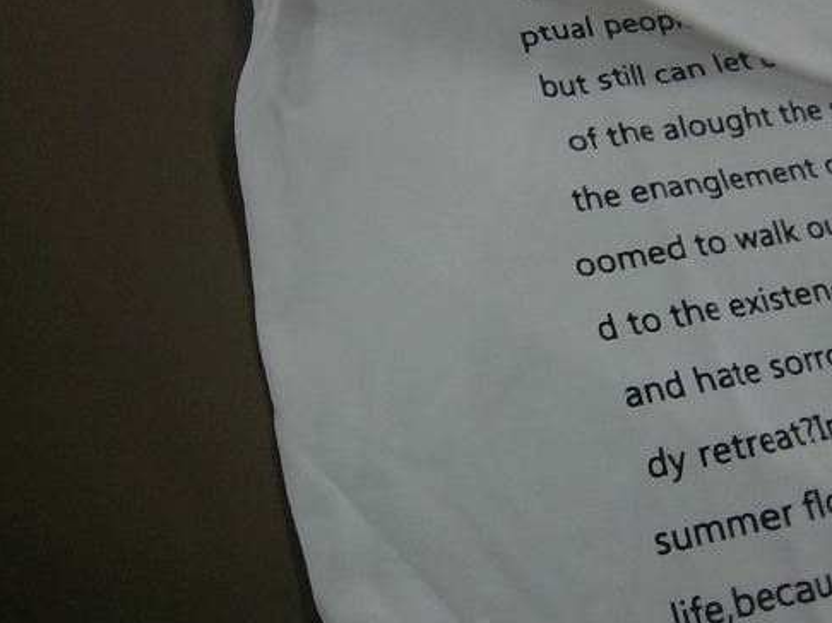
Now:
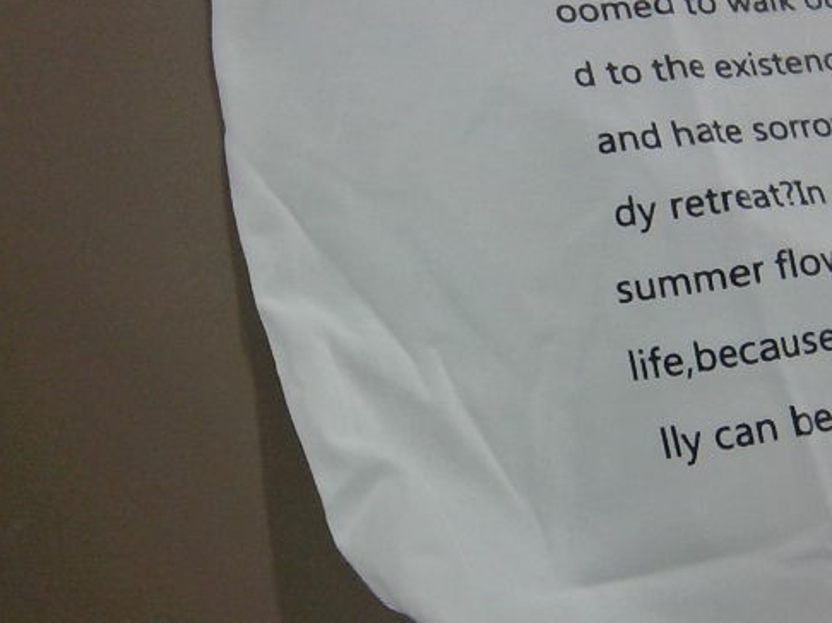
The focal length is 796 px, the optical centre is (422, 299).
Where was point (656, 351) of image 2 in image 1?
[697, 601]
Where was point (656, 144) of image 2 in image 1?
[680, 393]
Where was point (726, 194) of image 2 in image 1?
[751, 439]
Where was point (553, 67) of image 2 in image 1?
[578, 322]
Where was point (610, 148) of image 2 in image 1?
[637, 400]
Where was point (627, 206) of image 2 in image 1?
[658, 457]
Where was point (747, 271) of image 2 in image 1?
[776, 515]
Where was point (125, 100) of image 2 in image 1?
[181, 392]
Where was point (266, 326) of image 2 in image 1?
[325, 611]
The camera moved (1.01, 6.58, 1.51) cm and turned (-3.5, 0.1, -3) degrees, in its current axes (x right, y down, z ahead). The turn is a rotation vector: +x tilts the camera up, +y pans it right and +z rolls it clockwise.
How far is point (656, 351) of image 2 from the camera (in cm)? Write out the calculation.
Match in image 1: (697, 601)
Lens distortion: small
Corrected for the turn = (697, 601) rotated by (3.5, -0.1, 3) degrees = (675, 560)
Disparity in y = 560 - 351 = 209 px
Pixels from centre = 560 - 299 = 261 px
Depth = (focal length * move down - pixels from centre * move ahead) / disparity = (796 * 6.58 - 261 * 1.51) / 209 = (5237.68 - 394.11) / 209 = 4843.57 / 209 = 23.2 cm
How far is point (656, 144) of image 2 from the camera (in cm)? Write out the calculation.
Match in image 1: (680, 393)
Lens distortion: small
Corrected for the turn = (680, 393) rotated by (3.5, -0.1, 3) degrees = (673, 357)
Disparity in y = 357 - 144 = 213 px
Pixels from centre = 357 - 299 = 58 px
Depth = (focal length * move down - pixels from centre * move ahead) / disparity = (796 * 6.58 - 58 * 1.51) / 213 = (5237.68 - 87.58) / 213 = 5150.1 / 213 = 24.2 cm
